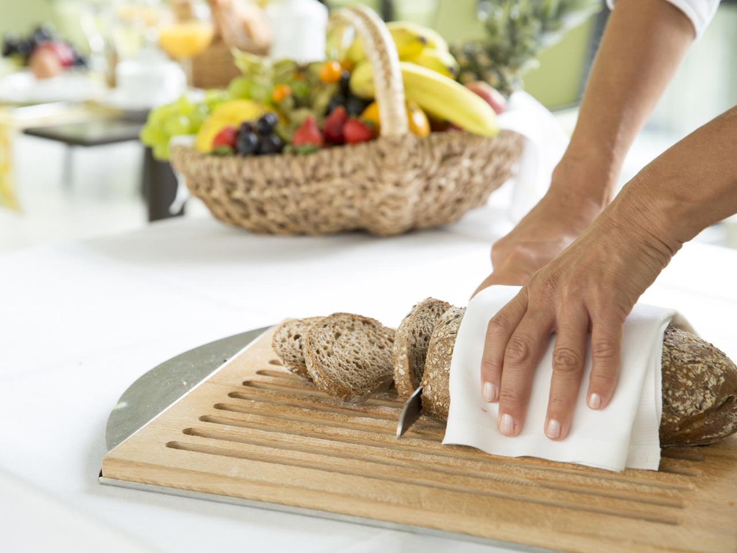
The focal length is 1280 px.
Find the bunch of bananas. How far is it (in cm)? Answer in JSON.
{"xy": [426, 79], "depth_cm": 141.1}
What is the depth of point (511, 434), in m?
0.90
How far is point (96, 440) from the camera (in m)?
0.95
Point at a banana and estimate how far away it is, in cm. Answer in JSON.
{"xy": [437, 98], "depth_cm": 141.1}
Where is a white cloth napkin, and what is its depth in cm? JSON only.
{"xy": [589, 425], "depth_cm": 88.7}
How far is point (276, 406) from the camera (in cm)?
96.6
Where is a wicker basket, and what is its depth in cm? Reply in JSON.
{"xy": [357, 171], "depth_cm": 134.8}
